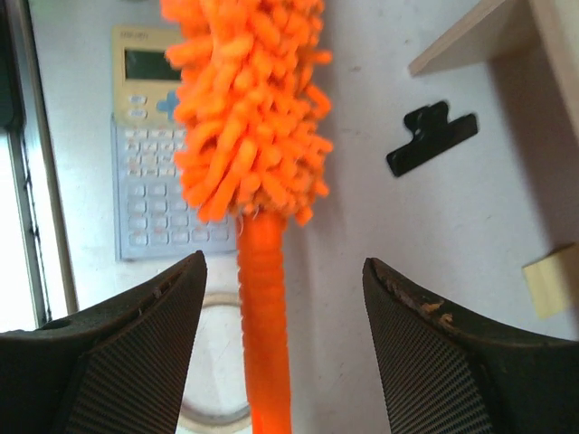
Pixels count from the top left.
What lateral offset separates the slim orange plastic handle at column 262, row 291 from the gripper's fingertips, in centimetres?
Seen from the wrist camera, the slim orange plastic handle at column 262, row 291 is offset from the fingertips by 1.0 centimetres to the left.

